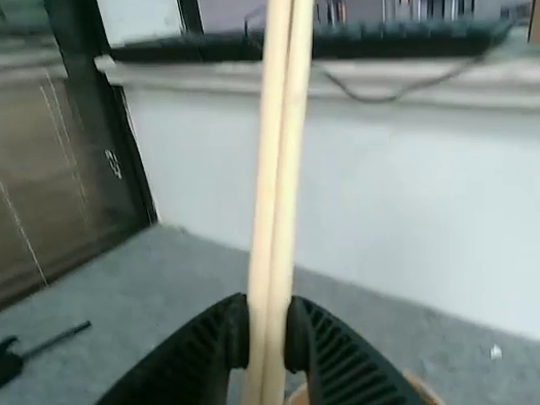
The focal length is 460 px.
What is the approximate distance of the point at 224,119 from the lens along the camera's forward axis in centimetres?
57.5

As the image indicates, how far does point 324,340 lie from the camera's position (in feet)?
0.351

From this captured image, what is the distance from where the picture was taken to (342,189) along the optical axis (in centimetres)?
50.4

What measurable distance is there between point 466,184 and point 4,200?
1.872 ft

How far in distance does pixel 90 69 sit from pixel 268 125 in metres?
0.624

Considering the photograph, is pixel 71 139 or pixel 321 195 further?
pixel 71 139

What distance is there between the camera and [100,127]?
2.317 ft

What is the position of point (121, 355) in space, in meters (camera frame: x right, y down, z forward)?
(-0.155, 0.160, 0.493)

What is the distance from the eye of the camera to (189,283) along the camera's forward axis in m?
0.593

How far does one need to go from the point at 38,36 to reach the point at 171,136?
205mm

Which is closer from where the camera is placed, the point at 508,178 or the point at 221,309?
the point at 221,309

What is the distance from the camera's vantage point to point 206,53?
0.502m

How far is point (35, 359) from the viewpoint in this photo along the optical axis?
0.508m

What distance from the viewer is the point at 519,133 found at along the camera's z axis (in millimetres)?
363

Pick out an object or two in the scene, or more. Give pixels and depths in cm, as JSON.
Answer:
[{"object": "chopsticks", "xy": [279, 156], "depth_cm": 12.8}]

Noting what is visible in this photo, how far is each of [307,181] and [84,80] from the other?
1.189ft

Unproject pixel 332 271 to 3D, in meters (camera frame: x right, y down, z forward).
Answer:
(0.077, 0.086, 0.566)

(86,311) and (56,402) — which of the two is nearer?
(56,402)
